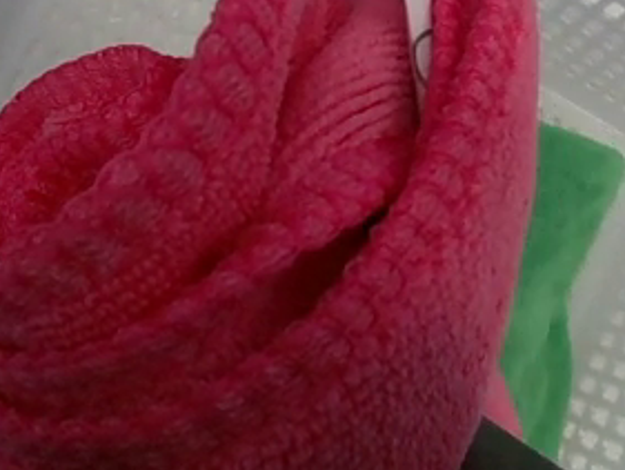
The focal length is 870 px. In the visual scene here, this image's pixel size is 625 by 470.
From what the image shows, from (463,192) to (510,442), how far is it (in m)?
0.04

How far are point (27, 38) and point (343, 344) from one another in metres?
0.32

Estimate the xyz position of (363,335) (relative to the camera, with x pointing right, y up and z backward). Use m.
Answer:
(0.004, -0.008, -0.071)

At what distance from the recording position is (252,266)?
2.81 inches

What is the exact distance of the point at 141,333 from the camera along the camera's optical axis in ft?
0.23

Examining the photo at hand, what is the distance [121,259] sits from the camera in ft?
0.23

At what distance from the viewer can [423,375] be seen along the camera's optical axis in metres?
0.08

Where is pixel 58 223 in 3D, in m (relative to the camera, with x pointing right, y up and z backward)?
(-0.020, 0.001, -0.069)

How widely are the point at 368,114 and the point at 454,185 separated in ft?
0.04

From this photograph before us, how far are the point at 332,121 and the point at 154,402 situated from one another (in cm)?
2.9

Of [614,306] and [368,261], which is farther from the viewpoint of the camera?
[614,306]

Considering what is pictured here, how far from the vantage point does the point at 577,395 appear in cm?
37.3

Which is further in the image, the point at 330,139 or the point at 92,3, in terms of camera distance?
the point at 92,3

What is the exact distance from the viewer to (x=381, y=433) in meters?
0.07

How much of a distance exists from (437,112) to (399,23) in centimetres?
1.4

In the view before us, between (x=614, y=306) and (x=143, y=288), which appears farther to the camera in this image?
(x=614, y=306)

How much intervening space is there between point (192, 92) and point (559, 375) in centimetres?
27.1

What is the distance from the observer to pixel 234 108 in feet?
0.24

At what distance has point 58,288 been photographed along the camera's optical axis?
70 mm

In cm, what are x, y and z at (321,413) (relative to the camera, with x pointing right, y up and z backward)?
(0.1, -1.5, -7.2)

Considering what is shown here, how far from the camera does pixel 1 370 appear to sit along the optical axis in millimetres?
72
